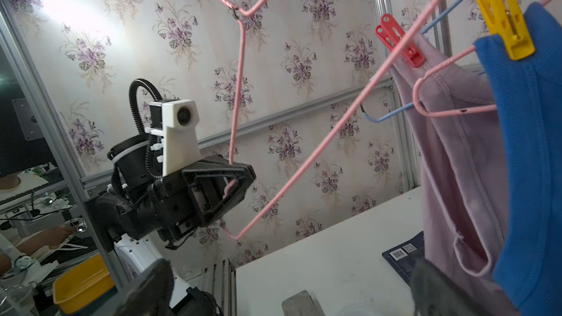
From the fingertips, how would one move along the gripper's axes to arrive at the red clothespin at (390, 32)? (Unit: meters) No need to be exact.
right 0.09 m; up 0.07 m; forward 0.18 m
From the fingertips, how would one move along the gripper's axes to arrive at the yellow clothespin at (505, 22)? (Unit: meters) No need to be exact.
right 0.14 m; up 0.08 m; forward 0.11 m
